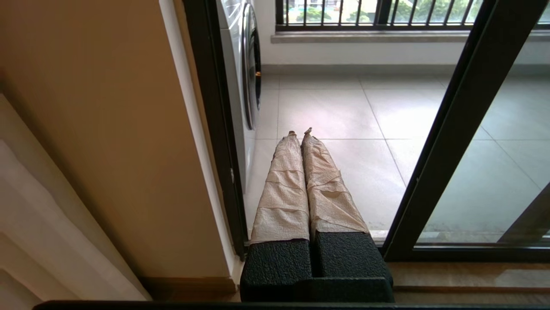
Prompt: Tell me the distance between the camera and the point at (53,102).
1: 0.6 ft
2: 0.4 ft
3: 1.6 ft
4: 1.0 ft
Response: 3

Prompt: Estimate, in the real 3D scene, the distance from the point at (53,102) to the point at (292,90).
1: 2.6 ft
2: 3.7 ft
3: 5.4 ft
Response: 3

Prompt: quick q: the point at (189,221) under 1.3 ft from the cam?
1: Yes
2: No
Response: 2

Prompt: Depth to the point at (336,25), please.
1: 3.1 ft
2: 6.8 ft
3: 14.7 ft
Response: 2

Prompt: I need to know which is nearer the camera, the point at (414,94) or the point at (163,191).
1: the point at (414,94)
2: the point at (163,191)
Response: 2

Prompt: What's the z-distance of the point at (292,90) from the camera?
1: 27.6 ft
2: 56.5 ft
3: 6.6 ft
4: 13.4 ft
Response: 3

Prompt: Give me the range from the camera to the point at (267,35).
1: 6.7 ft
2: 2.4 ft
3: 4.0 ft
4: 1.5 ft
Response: 1

